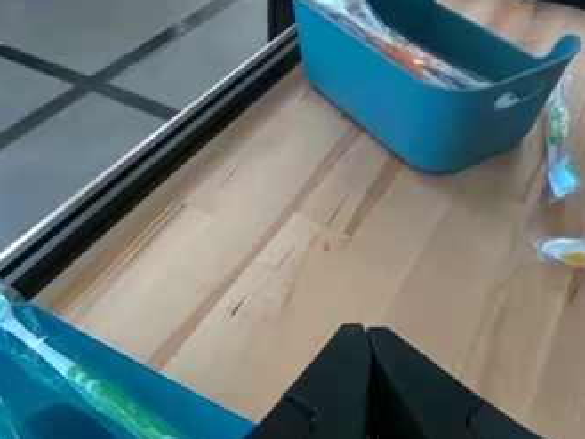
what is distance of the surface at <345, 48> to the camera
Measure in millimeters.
It's roughly 429 mm from the lens.
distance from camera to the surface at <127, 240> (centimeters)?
The depth is 37.4 cm.
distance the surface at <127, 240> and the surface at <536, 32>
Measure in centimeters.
The distance is about 46.4 cm.
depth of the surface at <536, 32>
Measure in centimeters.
The depth is 59.1 cm.
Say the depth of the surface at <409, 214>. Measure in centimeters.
Roughly 39.3 cm from the viewpoint.
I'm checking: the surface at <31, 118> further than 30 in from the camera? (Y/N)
Y
